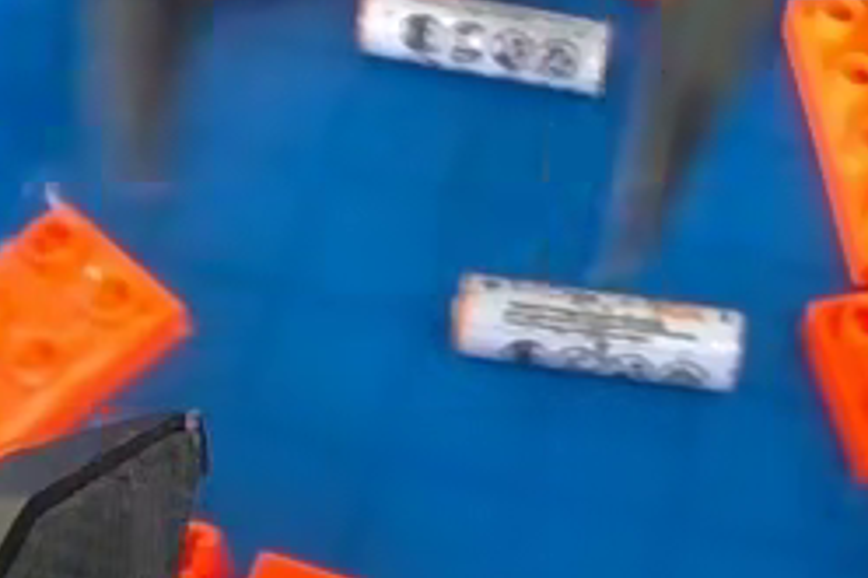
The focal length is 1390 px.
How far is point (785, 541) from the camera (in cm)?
21.3
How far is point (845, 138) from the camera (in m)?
0.238
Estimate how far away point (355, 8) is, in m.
0.259
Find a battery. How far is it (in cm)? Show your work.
Position in the image: (656, 341)
Edge pixels: (452, 312), (740, 353)
Size in pixels = sqrt((740 - 452)^2 + (353 - 312)^2) = 291 px
Actual size: about 4.6 cm
Distance = focal length * actual size / size in pixels = 1390 * 4.6 / 291 = 22.0 cm
